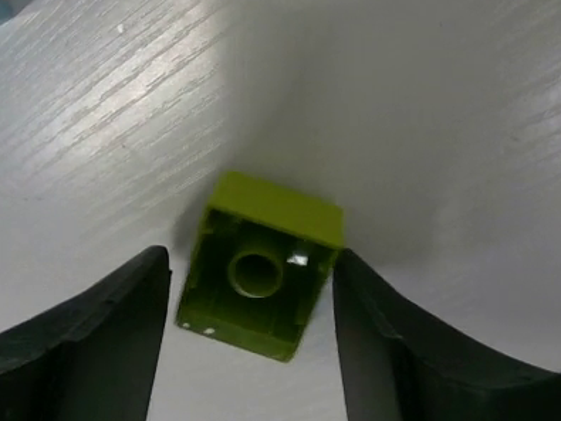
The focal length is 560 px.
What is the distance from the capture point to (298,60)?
12.8 centimetres

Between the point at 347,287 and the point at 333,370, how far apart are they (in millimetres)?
58

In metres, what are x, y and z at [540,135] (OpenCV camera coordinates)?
(0.060, -0.017, 0.129)

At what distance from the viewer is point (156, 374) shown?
17.8 cm

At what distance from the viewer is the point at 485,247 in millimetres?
144

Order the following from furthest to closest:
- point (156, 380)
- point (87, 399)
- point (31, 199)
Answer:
1. point (156, 380)
2. point (31, 199)
3. point (87, 399)

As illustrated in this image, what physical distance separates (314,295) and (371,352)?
0.043 metres

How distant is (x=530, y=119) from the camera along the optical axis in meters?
0.128

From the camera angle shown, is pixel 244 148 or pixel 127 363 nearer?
pixel 127 363

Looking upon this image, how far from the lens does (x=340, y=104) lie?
0.431ft

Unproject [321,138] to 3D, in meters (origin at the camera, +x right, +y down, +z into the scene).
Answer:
(0.010, -0.018, 0.136)

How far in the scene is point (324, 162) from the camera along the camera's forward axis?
138 mm

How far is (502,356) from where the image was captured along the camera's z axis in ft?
0.266

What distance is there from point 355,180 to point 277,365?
6.5 cm

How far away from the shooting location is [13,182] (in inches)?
6.00

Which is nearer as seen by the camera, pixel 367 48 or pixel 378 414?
pixel 378 414

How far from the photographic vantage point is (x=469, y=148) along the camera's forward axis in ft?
0.434

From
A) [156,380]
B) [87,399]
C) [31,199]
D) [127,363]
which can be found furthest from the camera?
[156,380]

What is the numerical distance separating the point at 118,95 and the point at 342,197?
0.062 metres

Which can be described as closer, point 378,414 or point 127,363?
point 378,414

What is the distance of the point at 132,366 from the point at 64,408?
36 millimetres

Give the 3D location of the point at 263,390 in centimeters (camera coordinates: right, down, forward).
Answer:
(-0.5, 5.6, 17.5)

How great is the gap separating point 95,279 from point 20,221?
0.027 metres
